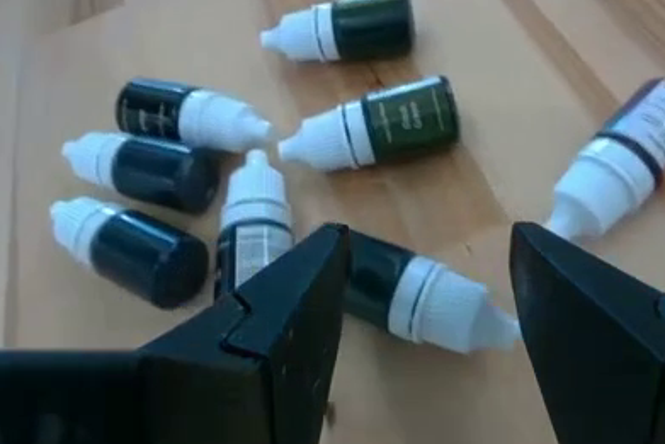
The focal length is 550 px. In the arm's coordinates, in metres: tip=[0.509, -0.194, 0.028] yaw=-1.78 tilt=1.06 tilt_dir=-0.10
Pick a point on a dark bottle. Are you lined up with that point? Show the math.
Dark bottle: at (409, 295)
Spot straight below the gripper: (436, 269)
Error right in the picture ≈ -0.006 m
Error up in the picture ≈ -0.004 m
Picture right, in the arm's axes = (cos(yaw), sin(yaw)) = (cos(-1.78), sin(-1.78)) = (-0.208, -0.978)
Picture up, in the arm's axes = (-sin(yaw), cos(yaw)) = (0.978, -0.208)
Move = error right × picture right + error up × picture up = -0.006 × (-0.208, -0.978) + (-0.004) × (0.978, -0.208) = (-0.003, 0.007) m
Goal = tip + move = (0.509, -0.194) + (-0.003, 0.007) = (0.506, -0.187) m
Distance to move = √((-0.003)² + 0.007²) = 0.008 m
Lined up (within 0.02 m)? 0.008 < 0.02, so yes
